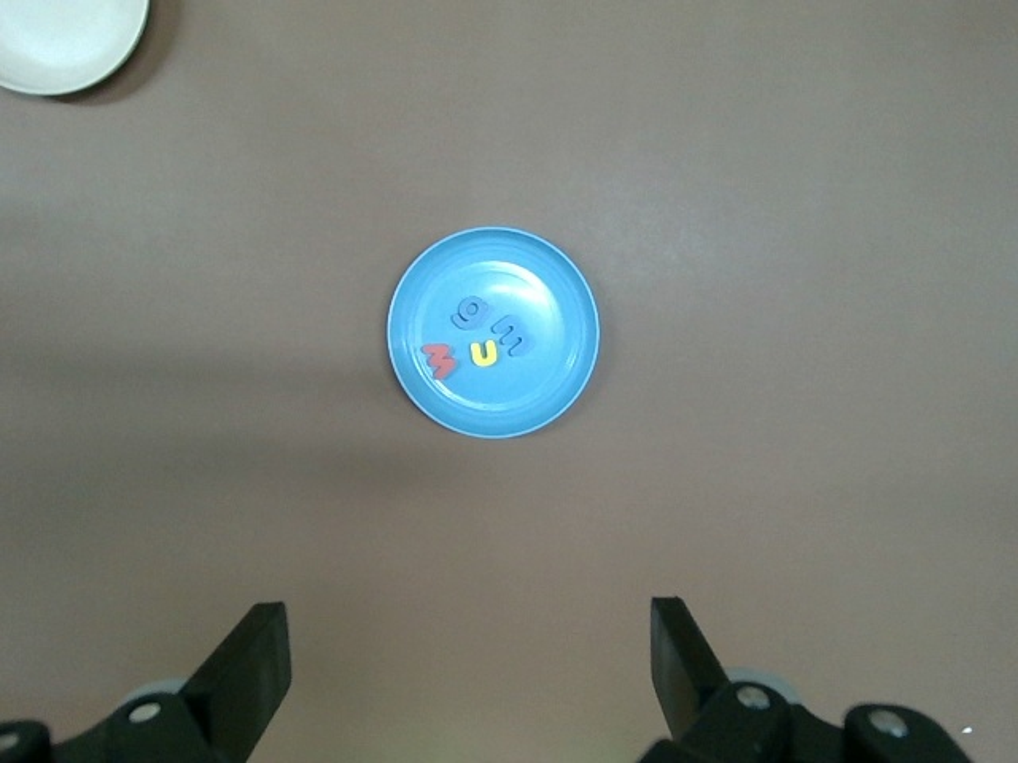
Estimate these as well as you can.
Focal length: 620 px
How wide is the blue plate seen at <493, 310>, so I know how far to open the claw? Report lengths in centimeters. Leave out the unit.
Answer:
19.7
